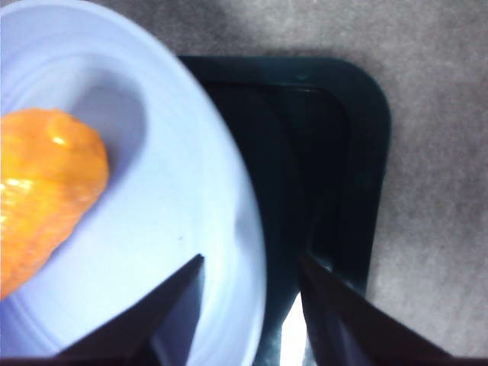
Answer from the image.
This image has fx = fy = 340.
What lateral offset separates the corn at column 43, row 206 from the gripper's fingertips (inches)?

3.2 to the left

Tell me whether the corn at column 43, row 206 is above or below the gripper axis in the wrist view, and how far. Measure in inches.

0.6 up

tcp to the corn at column 43, row 206 along the approach axis, how far
Measure in inches. Just the number.

0.7

